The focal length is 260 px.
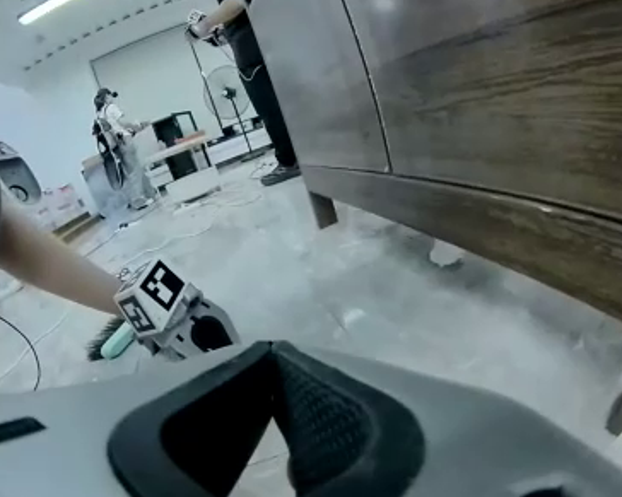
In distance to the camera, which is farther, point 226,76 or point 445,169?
point 226,76

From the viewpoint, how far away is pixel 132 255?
110.0 cm

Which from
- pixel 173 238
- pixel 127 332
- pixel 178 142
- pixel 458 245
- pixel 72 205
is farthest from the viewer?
pixel 72 205

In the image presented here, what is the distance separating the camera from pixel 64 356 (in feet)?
1.637

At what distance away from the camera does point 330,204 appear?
783 millimetres

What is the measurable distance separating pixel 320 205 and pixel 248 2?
607mm

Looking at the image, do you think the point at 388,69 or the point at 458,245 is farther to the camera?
the point at 458,245

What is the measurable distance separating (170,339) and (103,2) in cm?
452.8

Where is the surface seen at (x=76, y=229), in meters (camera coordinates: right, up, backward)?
(-2.958, 0.167, -2.470)

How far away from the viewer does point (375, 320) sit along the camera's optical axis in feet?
1.466

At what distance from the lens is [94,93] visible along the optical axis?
2.867 metres

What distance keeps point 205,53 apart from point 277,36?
4324 millimetres

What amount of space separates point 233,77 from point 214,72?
287 mm

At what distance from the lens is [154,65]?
3133 millimetres

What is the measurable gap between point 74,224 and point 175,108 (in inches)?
97.55

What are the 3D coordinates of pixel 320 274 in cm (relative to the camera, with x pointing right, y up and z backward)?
(2.2, -6.0, -60.6)

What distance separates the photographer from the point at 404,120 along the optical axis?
1.018 feet

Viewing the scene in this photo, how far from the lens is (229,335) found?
1.237 feet

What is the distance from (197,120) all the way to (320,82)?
4.231 m

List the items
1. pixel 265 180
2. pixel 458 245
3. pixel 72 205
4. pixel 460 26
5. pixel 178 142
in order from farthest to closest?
1. pixel 72 205
2. pixel 178 142
3. pixel 265 180
4. pixel 458 245
5. pixel 460 26

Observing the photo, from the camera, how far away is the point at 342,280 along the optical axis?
22.19 inches

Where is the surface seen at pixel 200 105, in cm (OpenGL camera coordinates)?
(-180.1, 240.4, -365.0)

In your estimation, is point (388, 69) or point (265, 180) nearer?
point (388, 69)
